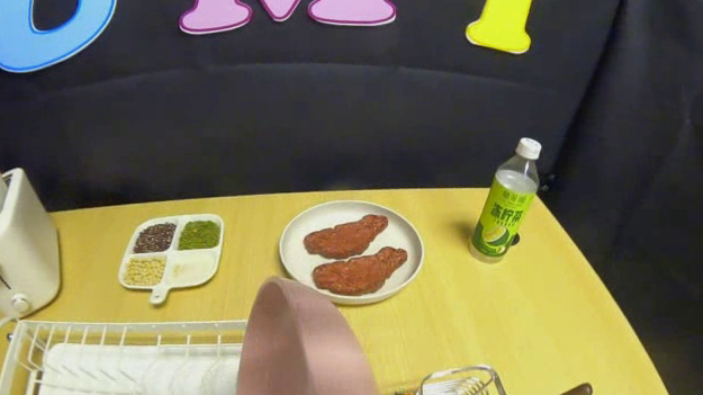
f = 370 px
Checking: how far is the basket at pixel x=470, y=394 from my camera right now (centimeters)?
28.3 cm
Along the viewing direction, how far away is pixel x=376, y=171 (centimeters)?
71.6 cm
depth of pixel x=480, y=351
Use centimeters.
36.7 cm
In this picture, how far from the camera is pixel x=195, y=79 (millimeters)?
519 mm
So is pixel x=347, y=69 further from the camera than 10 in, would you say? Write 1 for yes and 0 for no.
1
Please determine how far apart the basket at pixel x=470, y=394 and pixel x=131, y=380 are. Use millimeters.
357 mm
